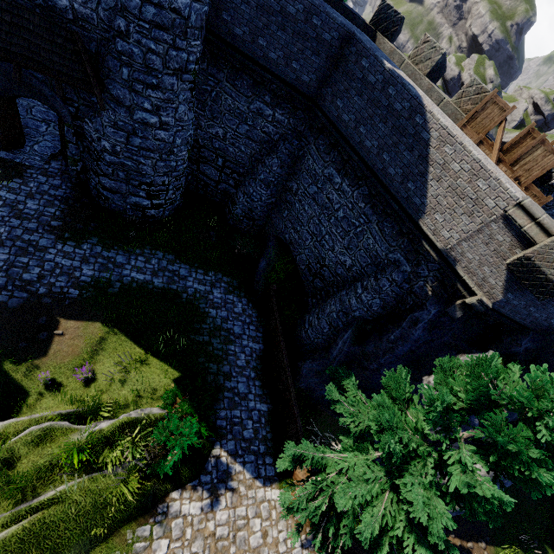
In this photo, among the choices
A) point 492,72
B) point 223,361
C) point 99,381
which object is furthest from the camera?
point 492,72

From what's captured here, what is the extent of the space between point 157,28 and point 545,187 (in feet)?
49.0

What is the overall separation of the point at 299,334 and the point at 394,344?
16.4 feet

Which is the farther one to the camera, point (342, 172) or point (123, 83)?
point (342, 172)

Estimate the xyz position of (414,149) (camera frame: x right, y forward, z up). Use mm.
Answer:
(4756, 9602, 4426)

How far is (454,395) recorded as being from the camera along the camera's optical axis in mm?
6984

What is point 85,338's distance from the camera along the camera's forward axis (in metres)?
10.3

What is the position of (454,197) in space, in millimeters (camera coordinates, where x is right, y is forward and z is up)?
(5806, 9086, 2598)

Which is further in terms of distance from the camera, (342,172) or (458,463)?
(342,172)

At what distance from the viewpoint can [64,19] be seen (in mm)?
8875

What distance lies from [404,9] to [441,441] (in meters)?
96.7

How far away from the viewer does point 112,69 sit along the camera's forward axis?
9.74 metres

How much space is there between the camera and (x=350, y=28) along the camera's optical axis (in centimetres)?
1006

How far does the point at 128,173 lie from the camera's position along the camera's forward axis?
1252 centimetres

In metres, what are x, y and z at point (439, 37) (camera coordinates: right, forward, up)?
(39.48, 67.38, 58.22)

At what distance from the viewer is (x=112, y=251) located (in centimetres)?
1257

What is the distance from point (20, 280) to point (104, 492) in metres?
8.26

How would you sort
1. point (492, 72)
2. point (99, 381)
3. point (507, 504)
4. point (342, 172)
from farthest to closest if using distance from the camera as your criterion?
point (492, 72) > point (342, 172) > point (99, 381) > point (507, 504)

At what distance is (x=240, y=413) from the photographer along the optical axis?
1039 centimetres

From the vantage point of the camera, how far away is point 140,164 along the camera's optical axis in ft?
39.7

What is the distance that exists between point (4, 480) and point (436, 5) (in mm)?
101977

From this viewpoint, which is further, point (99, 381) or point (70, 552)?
point (99, 381)

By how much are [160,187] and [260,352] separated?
9237mm
